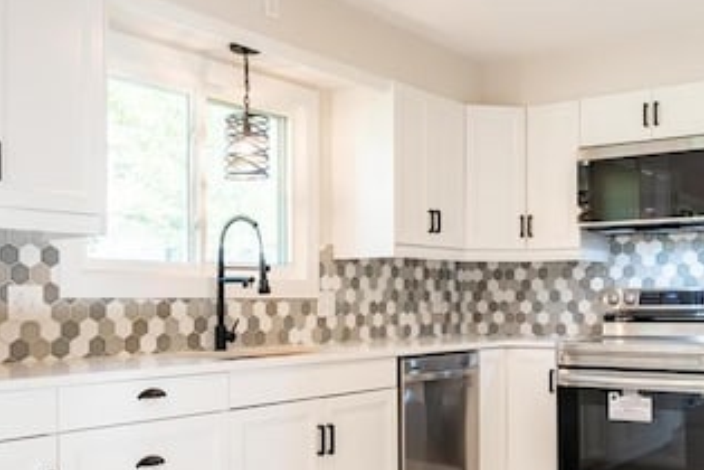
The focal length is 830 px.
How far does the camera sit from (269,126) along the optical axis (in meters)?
3.94

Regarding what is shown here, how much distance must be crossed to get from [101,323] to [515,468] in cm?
220

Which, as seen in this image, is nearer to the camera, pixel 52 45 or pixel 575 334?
pixel 52 45

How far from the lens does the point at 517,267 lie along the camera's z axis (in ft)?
15.9

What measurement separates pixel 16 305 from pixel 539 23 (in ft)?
9.09

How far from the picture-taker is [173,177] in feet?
11.4

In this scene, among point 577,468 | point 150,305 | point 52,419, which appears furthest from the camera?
point 577,468

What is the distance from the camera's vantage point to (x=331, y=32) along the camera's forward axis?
3843 millimetres

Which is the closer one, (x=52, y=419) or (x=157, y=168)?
(x=52, y=419)

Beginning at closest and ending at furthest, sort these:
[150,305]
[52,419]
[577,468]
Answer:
[52,419], [150,305], [577,468]

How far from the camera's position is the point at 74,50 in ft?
9.03

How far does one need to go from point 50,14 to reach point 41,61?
0.15 m

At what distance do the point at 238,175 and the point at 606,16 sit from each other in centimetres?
200

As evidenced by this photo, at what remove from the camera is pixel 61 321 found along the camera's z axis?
2.99 meters

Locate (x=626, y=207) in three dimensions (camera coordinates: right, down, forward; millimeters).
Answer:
(1375, -139, 4079)

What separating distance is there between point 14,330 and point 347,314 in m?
1.76

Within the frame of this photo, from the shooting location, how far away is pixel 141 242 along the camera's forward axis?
3.34 m

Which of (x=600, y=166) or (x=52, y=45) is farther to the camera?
(x=600, y=166)

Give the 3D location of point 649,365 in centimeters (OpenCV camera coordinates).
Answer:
(135, 59, 366)

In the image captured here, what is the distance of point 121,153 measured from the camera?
3.31m

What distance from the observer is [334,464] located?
3.20 m

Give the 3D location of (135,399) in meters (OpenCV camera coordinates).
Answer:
(-0.64, 0.50, 2.54)

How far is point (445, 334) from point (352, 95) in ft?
5.01
